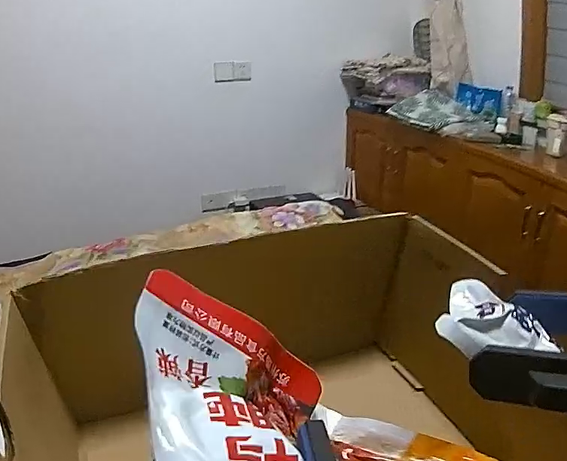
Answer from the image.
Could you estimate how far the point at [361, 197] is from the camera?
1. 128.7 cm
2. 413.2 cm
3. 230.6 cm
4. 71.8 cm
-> 3
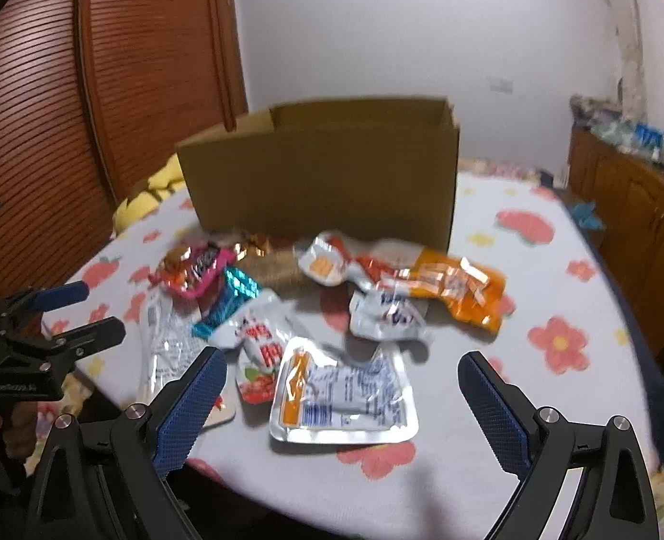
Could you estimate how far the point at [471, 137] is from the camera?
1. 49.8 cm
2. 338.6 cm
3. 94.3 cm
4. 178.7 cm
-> 4
